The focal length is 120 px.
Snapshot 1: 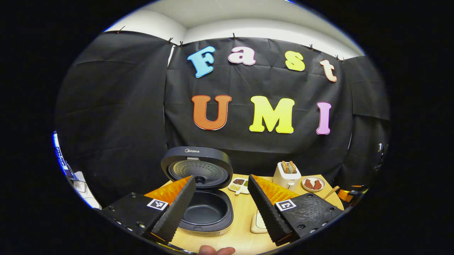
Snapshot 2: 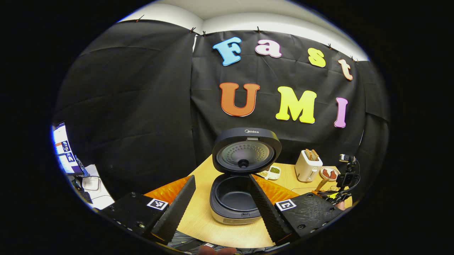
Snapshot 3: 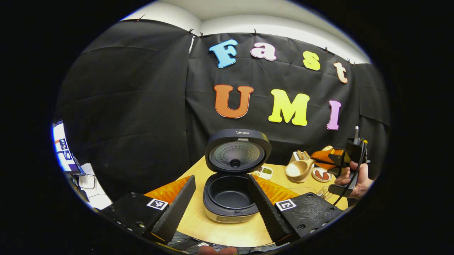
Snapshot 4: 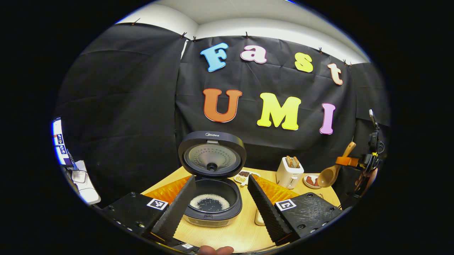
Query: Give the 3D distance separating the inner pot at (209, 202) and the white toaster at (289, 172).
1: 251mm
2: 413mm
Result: 2
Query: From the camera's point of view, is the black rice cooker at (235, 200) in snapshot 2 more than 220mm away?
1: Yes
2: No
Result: 1
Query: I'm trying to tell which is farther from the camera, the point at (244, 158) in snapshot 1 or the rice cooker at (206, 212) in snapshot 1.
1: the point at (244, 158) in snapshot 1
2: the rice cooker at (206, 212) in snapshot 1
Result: 1
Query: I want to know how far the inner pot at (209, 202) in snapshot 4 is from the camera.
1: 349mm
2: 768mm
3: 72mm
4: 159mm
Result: 1
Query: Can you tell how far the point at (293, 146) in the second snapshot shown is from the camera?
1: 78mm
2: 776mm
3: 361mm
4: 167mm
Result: 2
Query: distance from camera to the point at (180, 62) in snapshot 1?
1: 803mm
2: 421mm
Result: 1
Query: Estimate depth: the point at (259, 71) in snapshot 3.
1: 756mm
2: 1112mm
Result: 1
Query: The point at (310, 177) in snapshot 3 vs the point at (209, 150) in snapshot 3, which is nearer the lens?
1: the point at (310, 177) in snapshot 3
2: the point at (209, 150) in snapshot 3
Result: 2
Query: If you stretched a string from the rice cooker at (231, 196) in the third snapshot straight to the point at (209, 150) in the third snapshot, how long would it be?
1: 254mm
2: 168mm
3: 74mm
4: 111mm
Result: 1
